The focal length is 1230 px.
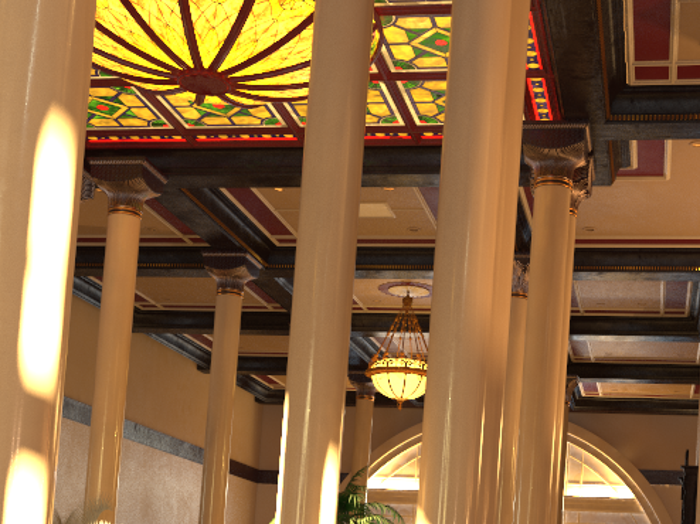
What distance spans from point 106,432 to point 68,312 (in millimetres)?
9761

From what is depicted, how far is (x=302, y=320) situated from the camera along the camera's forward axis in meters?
7.22

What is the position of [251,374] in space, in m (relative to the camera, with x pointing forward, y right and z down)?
(26.24, -2.06, 2.36)

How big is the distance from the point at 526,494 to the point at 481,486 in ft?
13.0

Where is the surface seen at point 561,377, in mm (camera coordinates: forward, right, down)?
(12459, 2149, 1144)

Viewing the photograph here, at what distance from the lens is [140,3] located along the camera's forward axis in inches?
409

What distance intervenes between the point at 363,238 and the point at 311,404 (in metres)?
10.2

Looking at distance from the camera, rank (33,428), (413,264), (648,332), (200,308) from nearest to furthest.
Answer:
(33,428) < (413,264) < (648,332) < (200,308)

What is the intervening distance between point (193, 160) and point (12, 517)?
36.0 ft

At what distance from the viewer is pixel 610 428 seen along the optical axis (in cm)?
2816

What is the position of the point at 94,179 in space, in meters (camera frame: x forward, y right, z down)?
(14.14, -2.78, -0.84)

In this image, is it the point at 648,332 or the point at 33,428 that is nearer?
the point at 33,428

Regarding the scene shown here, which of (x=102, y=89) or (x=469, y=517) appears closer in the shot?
(x=469, y=517)

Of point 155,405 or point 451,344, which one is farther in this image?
point 155,405

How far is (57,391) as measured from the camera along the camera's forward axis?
386cm

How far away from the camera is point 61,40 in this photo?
4063 millimetres

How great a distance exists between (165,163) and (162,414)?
35.2ft

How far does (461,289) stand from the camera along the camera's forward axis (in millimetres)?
7037

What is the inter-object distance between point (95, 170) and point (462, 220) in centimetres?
780

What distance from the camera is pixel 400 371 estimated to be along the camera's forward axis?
18943mm

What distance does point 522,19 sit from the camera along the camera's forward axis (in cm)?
838

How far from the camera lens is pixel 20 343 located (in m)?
3.79

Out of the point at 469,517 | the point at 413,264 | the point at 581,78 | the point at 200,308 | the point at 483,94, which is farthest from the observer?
the point at 200,308
